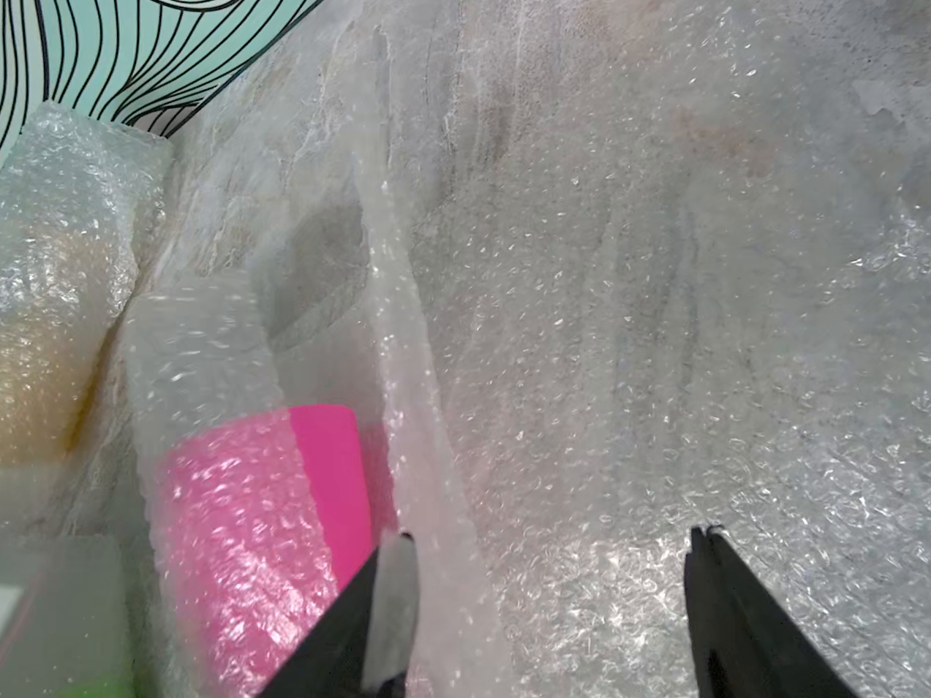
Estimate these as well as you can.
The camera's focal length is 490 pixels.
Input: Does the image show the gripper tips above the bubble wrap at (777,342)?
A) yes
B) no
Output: B
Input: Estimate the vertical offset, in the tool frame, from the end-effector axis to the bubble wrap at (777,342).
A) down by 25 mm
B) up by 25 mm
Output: A
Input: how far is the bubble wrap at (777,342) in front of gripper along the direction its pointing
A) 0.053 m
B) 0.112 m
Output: B
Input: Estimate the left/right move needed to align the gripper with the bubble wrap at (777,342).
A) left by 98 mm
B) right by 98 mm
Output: B
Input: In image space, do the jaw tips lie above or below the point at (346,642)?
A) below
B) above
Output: B
